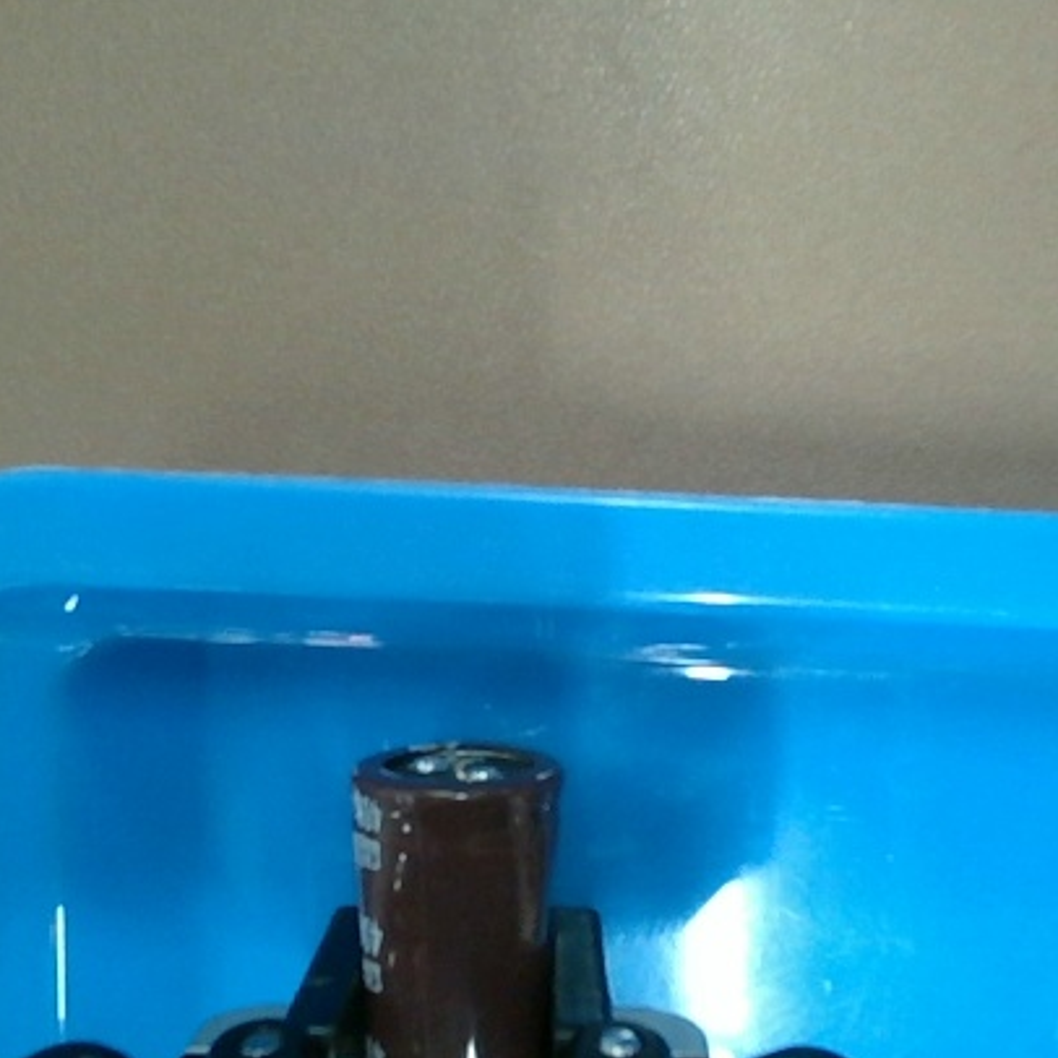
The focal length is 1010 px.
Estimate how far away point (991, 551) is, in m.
0.12
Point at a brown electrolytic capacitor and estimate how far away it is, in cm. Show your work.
Pixel: (457, 819)
Edges: (368, 988), (548, 988)
Span in the image = 548 - 368 = 180 px
Real span ≈ 2.4 cm
Depth = focal length · real span / span in the image = 1010 · 2.4 / 180 = 13.5 cm
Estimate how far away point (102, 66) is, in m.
0.15
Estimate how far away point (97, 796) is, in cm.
15.5
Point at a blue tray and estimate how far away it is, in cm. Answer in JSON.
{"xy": [915, 767], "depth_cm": 15.6}
